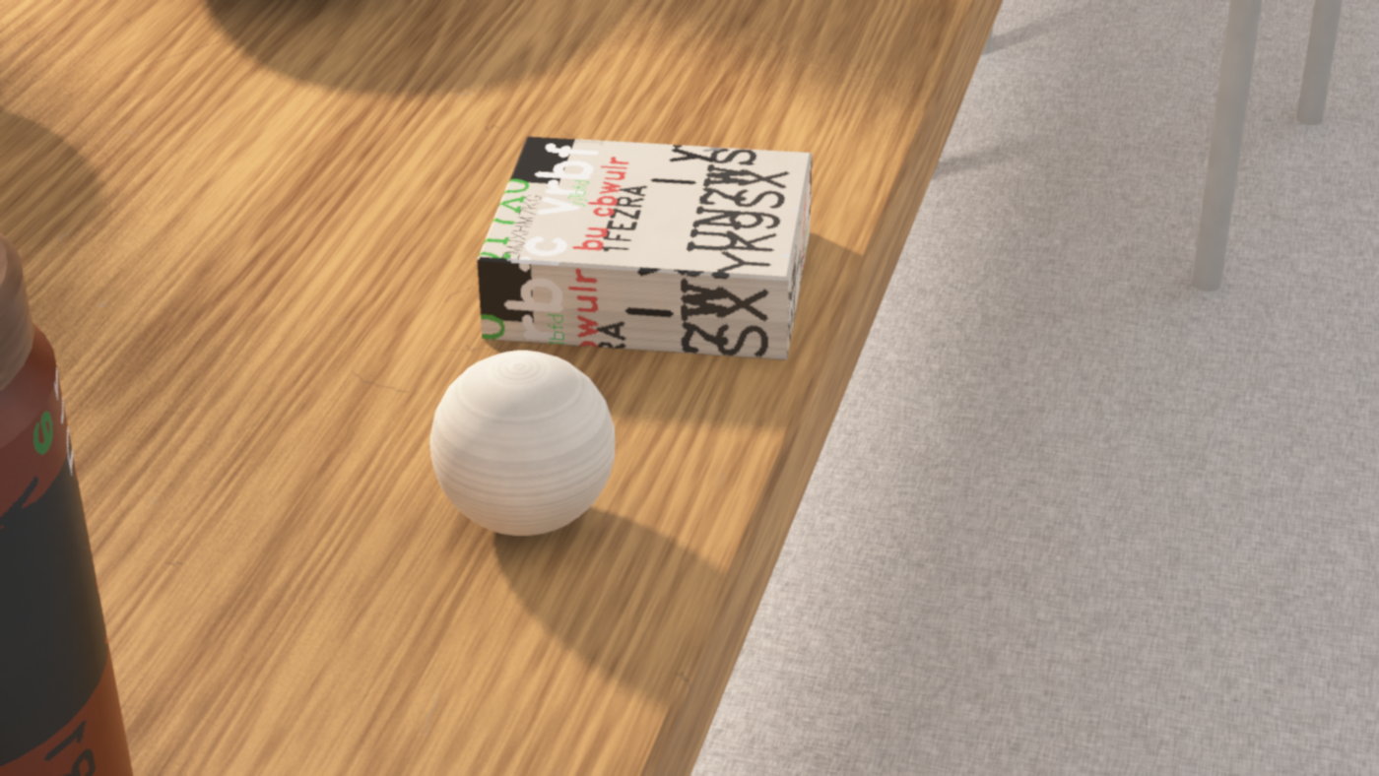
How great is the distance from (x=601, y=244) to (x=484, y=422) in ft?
0.328

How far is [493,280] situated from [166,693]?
153 mm

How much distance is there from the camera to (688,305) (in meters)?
0.603

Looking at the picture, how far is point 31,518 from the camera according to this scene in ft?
1.199

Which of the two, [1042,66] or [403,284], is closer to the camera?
[403,284]

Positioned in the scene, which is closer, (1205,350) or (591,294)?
(591,294)

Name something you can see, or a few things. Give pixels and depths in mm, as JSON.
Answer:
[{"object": "ball", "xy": [522, 443], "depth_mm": 521}]

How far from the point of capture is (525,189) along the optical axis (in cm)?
63.4

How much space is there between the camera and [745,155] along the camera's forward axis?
64.9cm

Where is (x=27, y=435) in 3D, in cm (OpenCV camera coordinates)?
(-10.2, 0.7, 36.0)

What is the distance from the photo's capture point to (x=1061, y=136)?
2.491 metres

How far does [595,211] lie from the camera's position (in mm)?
624

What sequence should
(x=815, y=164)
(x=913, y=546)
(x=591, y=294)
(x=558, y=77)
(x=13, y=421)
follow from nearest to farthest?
(x=13, y=421)
(x=591, y=294)
(x=815, y=164)
(x=558, y=77)
(x=913, y=546)

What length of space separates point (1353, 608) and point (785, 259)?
53.05 inches

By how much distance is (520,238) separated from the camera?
61.2cm

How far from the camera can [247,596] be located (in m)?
0.530

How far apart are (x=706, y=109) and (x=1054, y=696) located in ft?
3.632

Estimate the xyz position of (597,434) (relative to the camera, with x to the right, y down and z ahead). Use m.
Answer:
(-0.021, 0.011, 0.531)
